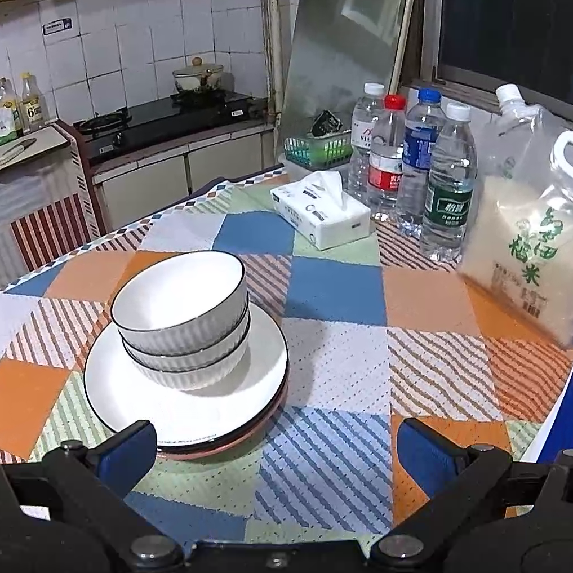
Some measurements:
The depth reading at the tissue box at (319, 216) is 57 centimeters.
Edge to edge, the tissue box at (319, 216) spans 9 centimeters.
